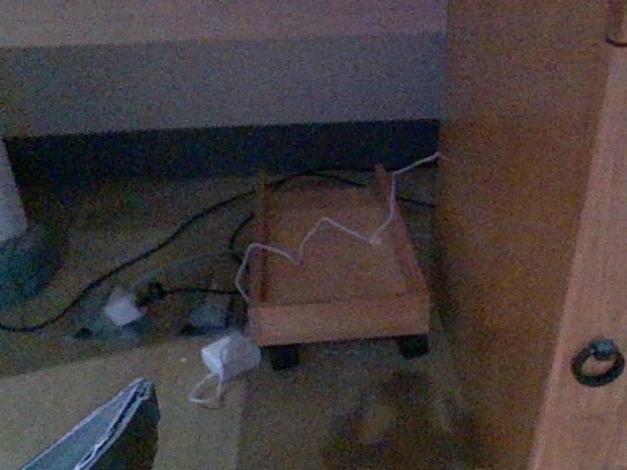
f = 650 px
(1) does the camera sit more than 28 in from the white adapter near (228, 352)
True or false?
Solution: True.
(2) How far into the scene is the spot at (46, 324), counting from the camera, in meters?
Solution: 1.059 m.
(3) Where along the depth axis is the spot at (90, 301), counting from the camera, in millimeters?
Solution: 1108 mm.
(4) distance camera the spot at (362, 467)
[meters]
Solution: 0.768 m.
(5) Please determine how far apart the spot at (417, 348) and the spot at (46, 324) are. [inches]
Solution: 23.2 in.
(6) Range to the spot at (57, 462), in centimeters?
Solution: 8.1 cm.
